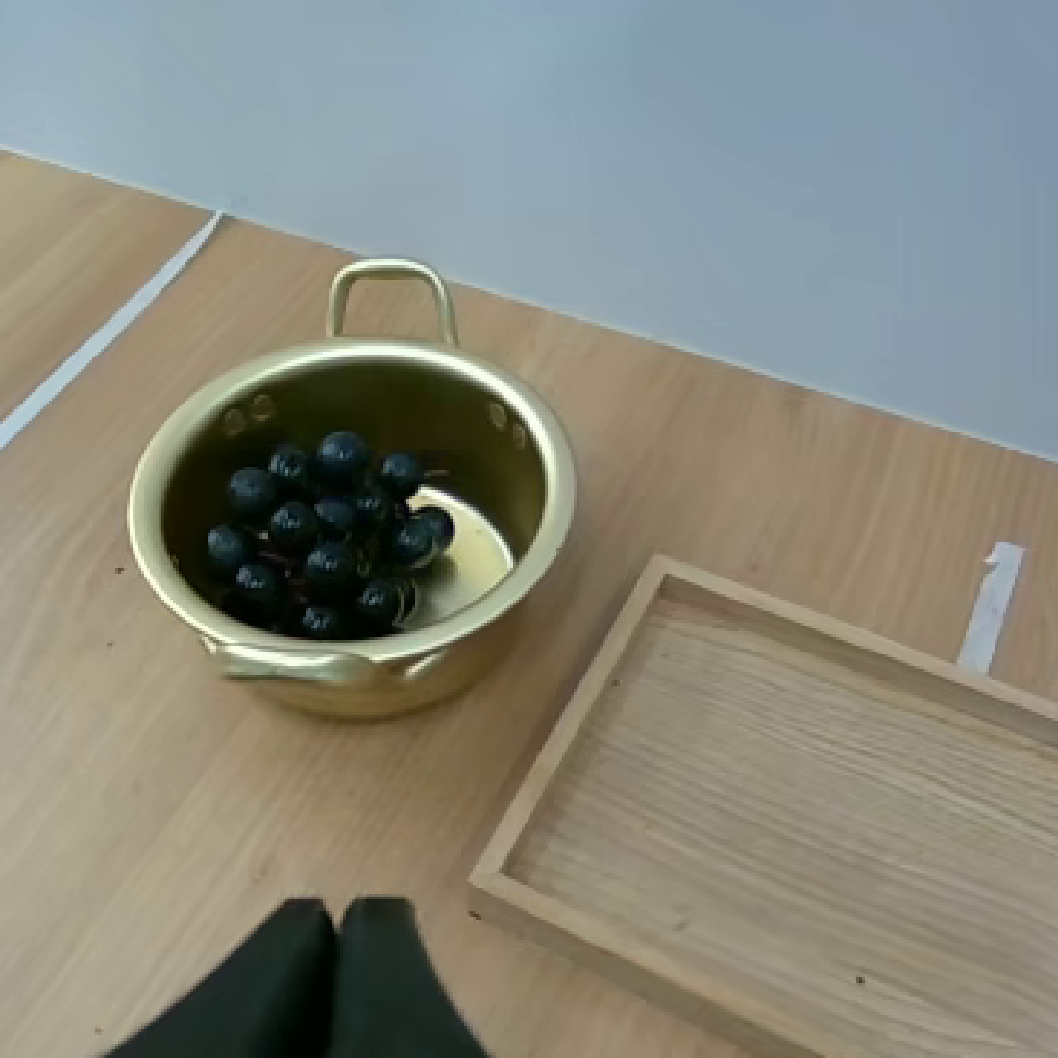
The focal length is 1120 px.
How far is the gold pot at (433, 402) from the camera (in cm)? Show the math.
Actual size ≈ 16.1 cm
Edges: (240, 366), (487, 663)
Apparent size = √((487 − 240)² + (663 − 366)²) = 386 px
Distance = focal length × actual size / apparent size = 1120 × 16.1 / 386 = 46.7 cm
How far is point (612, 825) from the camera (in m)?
0.400
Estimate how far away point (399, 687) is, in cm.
38.4
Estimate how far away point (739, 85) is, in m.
0.443
